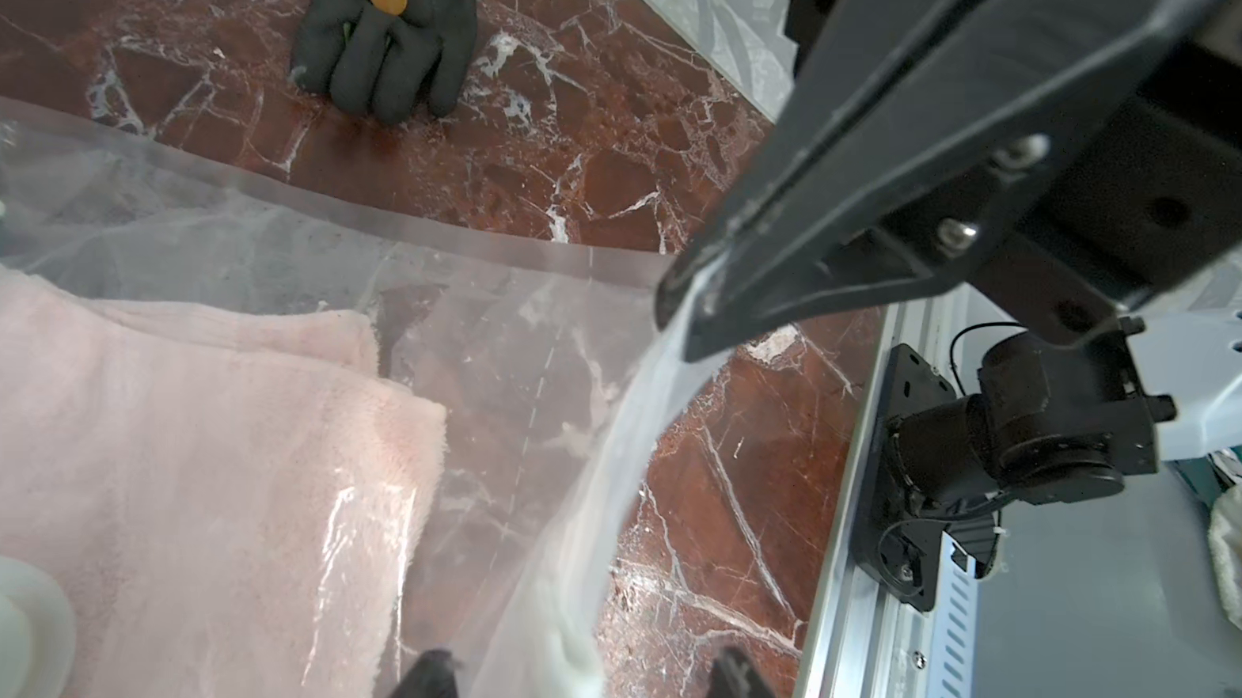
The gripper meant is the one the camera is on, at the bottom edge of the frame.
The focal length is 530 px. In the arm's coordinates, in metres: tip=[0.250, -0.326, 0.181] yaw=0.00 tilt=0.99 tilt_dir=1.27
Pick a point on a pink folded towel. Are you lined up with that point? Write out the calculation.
Pink folded towel: at (153, 478)
Going straight down, the gripper lands at: (425, 661)
Offset right in the picture ≈ -0.103 m
Offset up in the picture ≈ 0.052 m
Picture right, in the arm's axes = (cos(yaw), sin(yaw)) = (cos(0.00), sin(0.00)) = (1.000, 0.000)
Picture up, in the arm's axes = (-sin(yaw), cos(yaw)) = (0.000, 1.000)
Move = offset right × picture right + offset up × picture up = -0.103 × (1.000, 0.000) + 0.052 × (0.000, 1.000) = (-0.103, 0.052) m
Target = tip + move = (0.250, -0.326) + (-0.103, 0.052) = (0.147, -0.274) m
Distance to move = √((-0.103)² + 0.052²) = 0.115 m
Lined up (within 0.02 m)? 0.115 ≥ 0.02, so no
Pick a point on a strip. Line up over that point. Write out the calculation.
Strip: at (615, 478)
Going straight down, the gripper lands at: (425, 661)
Offset right in the picture ≈ -0.001 m
Offset up in the picture ≈ 0.028 m
Picture right, in the arm's axes = (cos(yaw), sin(yaw)) = (cos(0.00), sin(0.00)) = (1.000, 0.000)
Picture up, in the arm's axes = (-sin(yaw), cos(yaw)) = (0.000, 1.000)
Move = offset right × picture right + offset up × picture up = -0.001 × (1.000, 0.000) + 0.028 × (0.000, 1.000) = (-0.001, 0.028) m
Target = tip + move = (0.250, -0.326) + (-0.001, 0.028) = (0.249, -0.298) m
Distance to move = √((-0.001)² + 0.028²) = 0.028 m
Already lined up (within 0.02 m)? 0.028 ≥ 0.02, so no
